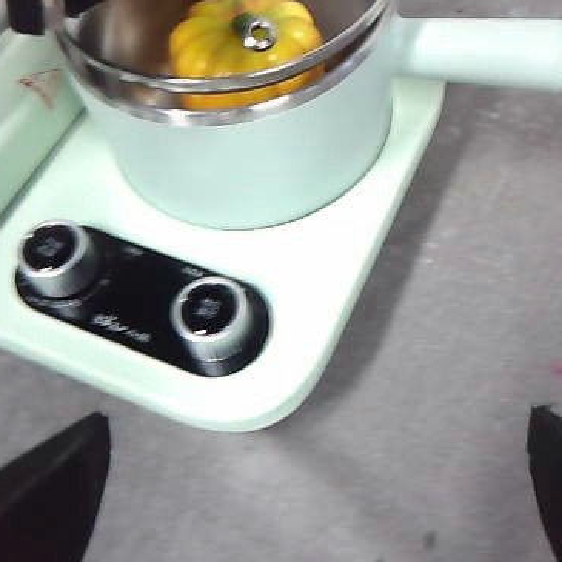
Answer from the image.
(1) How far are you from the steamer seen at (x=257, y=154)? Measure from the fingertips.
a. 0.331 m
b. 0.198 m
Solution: b.
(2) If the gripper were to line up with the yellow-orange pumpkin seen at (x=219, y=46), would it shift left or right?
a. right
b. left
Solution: b.
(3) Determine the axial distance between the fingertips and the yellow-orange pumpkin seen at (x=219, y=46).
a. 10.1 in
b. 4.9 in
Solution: a.
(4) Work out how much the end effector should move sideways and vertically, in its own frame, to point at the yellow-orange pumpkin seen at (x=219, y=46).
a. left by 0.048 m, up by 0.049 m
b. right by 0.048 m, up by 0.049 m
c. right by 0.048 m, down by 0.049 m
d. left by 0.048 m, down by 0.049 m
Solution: a.
